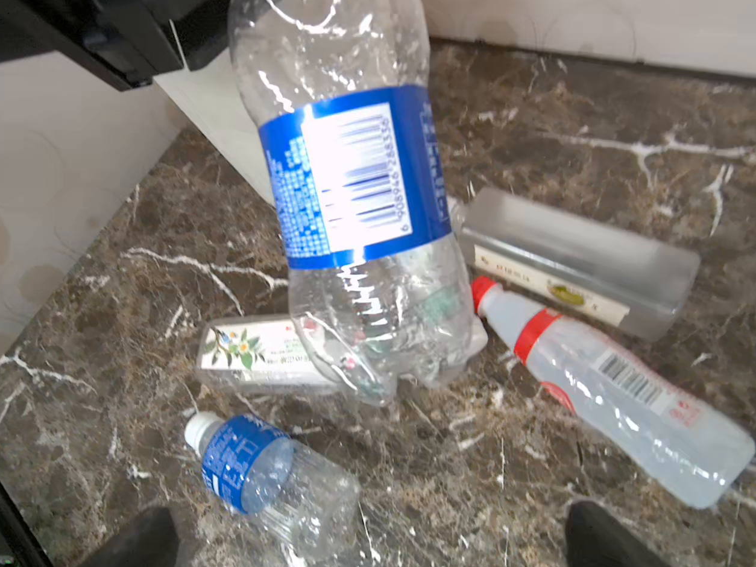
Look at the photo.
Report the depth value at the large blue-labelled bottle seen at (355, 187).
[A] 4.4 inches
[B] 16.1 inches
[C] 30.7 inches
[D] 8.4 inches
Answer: A
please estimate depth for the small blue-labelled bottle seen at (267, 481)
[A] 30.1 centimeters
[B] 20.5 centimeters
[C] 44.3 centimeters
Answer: A
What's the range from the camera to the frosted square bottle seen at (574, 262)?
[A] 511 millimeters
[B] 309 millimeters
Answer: B
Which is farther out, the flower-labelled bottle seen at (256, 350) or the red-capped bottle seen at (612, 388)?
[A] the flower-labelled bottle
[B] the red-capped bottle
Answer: A
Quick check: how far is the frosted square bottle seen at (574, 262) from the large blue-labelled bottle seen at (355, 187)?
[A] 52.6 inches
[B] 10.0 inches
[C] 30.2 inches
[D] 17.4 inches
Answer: B
